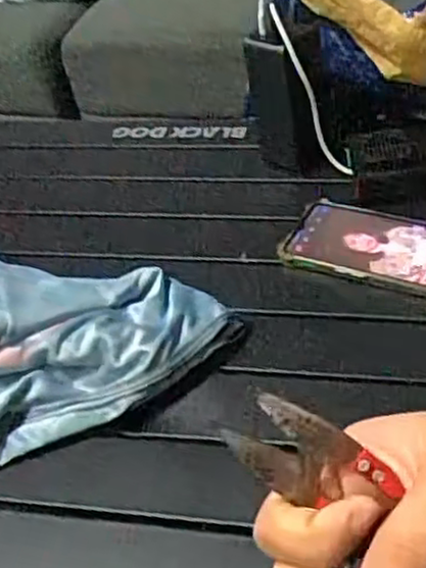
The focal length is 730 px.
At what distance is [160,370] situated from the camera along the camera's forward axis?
1.676 feet

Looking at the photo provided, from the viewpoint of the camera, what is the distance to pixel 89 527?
0.461m

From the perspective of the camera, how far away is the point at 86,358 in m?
0.517

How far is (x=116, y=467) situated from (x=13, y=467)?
0.067 m

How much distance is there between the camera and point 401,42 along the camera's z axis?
0.619 m

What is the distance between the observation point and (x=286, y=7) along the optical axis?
2.295 feet

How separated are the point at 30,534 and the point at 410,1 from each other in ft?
3.404

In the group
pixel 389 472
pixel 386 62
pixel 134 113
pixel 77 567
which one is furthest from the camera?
pixel 134 113

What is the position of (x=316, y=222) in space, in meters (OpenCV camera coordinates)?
(0.089, -0.053, 0.619)

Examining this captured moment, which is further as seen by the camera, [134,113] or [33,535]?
[134,113]

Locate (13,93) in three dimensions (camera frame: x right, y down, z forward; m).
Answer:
(-0.325, -0.318, 1.241)

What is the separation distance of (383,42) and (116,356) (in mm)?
367

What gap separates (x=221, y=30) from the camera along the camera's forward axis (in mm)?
1121

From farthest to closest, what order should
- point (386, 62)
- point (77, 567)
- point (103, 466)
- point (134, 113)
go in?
1. point (134, 113)
2. point (386, 62)
3. point (103, 466)
4. point (77, 567)

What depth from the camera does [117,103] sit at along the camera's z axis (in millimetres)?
1203

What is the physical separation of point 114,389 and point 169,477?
73mm

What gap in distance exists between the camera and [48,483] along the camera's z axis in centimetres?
48.5

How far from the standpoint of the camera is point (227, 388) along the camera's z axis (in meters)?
0.517

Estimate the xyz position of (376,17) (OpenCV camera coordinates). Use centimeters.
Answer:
(14.4, -23.5, 61.8)

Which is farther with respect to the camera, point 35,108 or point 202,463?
point 35,108

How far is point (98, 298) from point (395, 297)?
0.740 ft

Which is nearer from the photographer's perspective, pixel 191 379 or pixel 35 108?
pixel 191 379

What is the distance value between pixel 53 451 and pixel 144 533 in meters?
0.090
